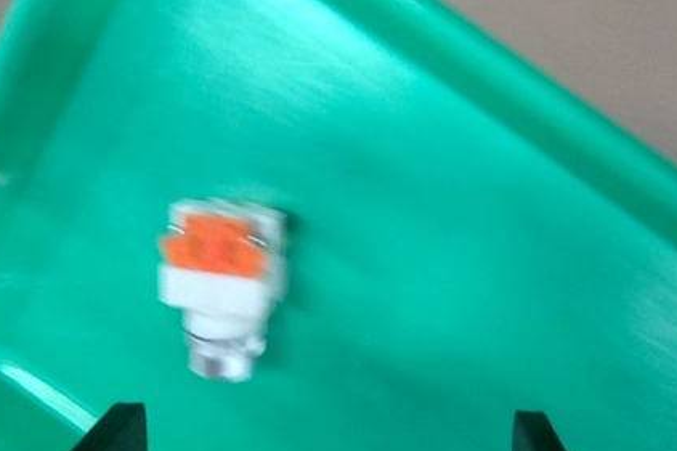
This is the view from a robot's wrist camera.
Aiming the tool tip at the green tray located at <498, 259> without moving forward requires 6 cm right and 4 cm up.
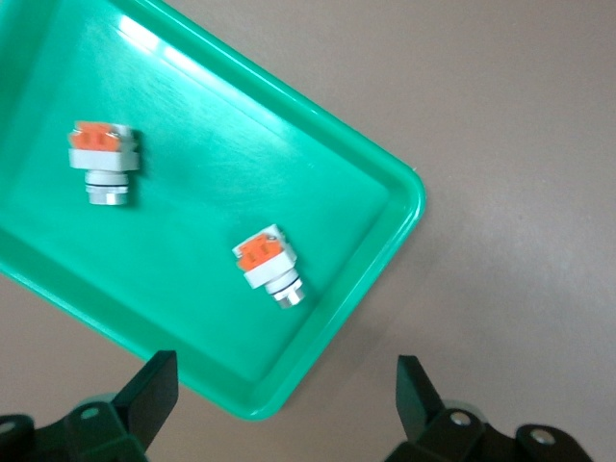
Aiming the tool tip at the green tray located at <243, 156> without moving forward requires 4 cm left and 11 cm up.
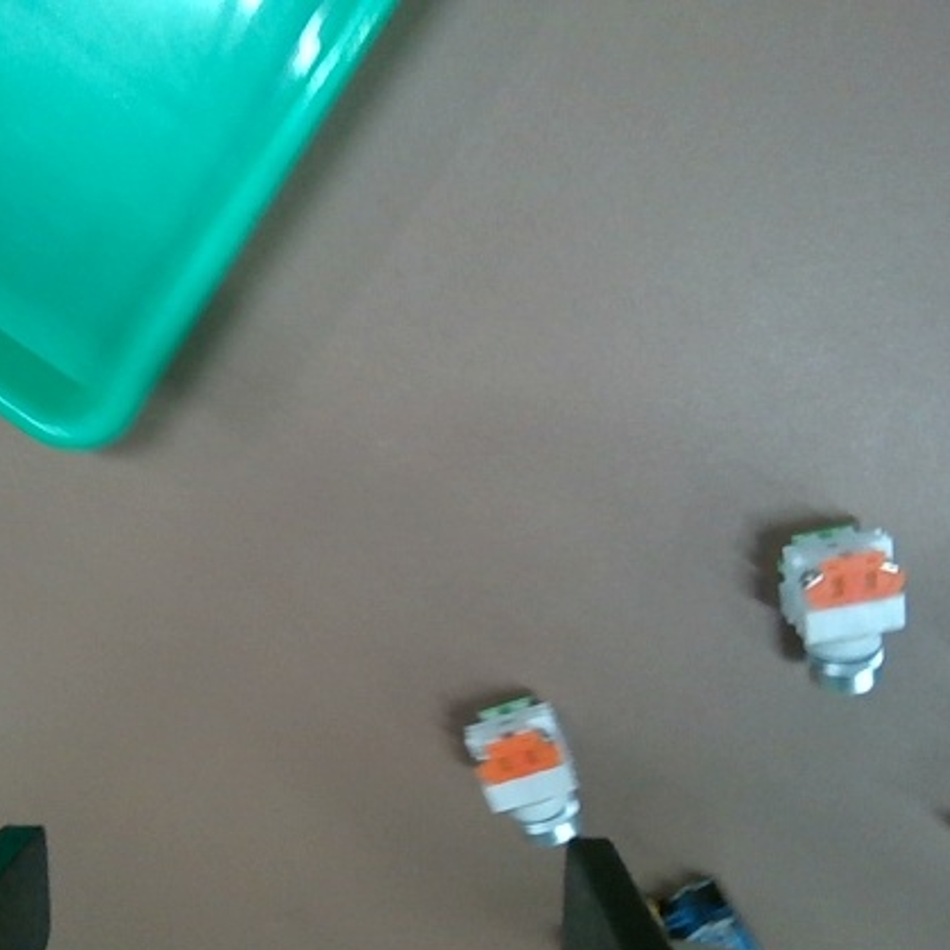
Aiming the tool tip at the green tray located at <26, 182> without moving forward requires 12 cm left and 19 cm up.
